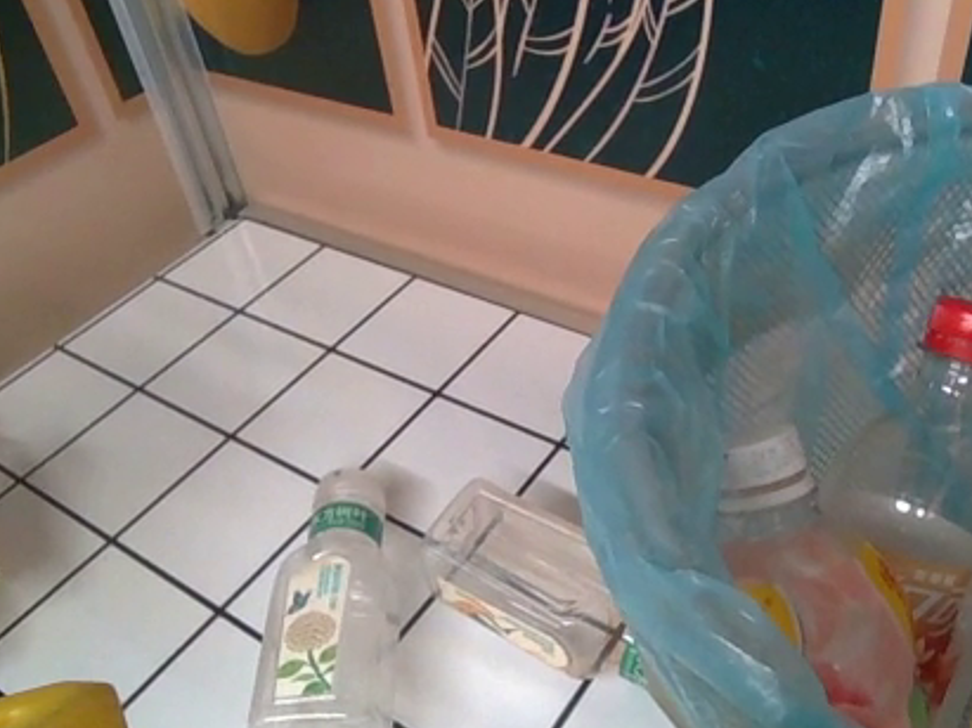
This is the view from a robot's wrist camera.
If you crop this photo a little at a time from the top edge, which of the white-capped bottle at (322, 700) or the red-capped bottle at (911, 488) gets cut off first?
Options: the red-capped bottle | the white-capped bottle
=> the red-capped bottle
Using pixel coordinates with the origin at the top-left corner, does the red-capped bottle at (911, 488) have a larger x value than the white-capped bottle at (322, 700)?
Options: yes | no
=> yes
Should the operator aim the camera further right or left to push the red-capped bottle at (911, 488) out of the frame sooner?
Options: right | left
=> left
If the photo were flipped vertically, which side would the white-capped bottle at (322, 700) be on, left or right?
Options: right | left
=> left
